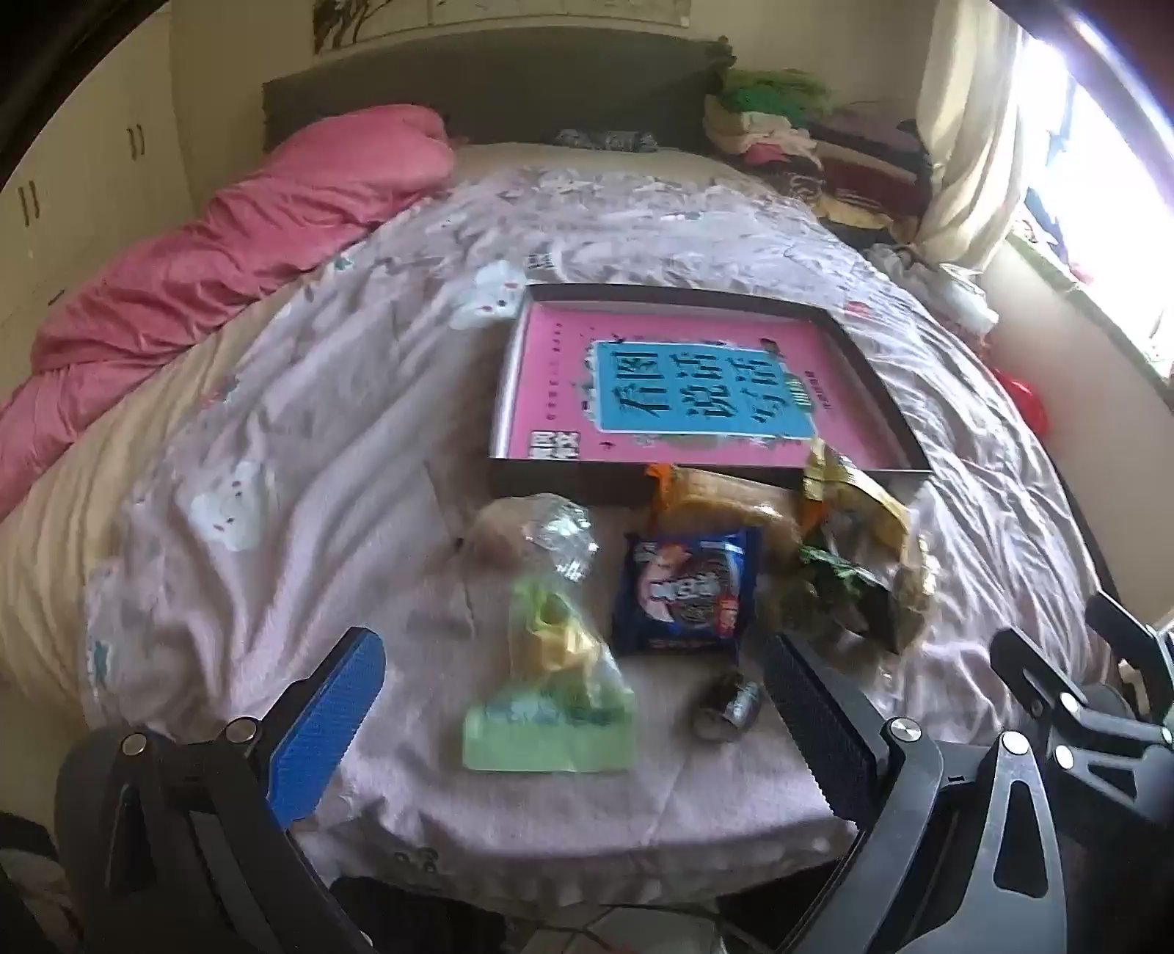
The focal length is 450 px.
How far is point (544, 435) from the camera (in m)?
0.30
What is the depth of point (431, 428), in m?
0.29
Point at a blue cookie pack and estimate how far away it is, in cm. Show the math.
Location: (687, 591)
Endpoints: (685, 537), (685, 651)
Apparent size = 651 - 537 = 114 px
Physical size ≈ 5.7 cm
Depth = focal length * physical size / apparent size = 450 * 5.7 / 114 = 22.5 cm
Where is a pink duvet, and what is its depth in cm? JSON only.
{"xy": [352, 170], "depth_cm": 51.9}
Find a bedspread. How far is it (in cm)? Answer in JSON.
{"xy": [315, 501], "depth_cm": 24.9}
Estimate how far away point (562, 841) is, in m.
0.16
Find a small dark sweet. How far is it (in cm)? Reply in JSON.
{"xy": [731, 704], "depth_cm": 18.5}
